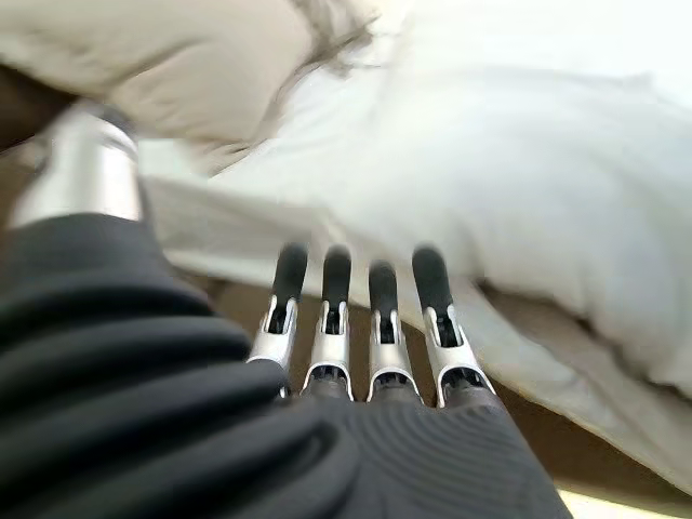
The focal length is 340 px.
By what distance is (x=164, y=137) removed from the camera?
22.26 inches

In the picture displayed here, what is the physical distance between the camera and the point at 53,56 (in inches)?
19.81

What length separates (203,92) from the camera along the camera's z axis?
1.797 feet

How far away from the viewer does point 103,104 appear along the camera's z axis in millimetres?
568

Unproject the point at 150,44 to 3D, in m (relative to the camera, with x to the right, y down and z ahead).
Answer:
(-0.261, -0.293, 0.532)

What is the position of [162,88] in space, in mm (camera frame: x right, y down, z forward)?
(-247, -232, 540)

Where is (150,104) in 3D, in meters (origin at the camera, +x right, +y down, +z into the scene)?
(-0.269, -0.209, 0.546)

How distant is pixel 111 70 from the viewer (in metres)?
0.529

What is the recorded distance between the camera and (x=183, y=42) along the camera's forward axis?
1.796ft

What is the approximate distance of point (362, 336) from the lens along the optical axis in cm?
51.0

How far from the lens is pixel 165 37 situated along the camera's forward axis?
1.775 ft

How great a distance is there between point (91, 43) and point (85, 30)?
17 mm

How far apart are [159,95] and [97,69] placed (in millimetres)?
89

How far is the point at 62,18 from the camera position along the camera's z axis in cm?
49.3
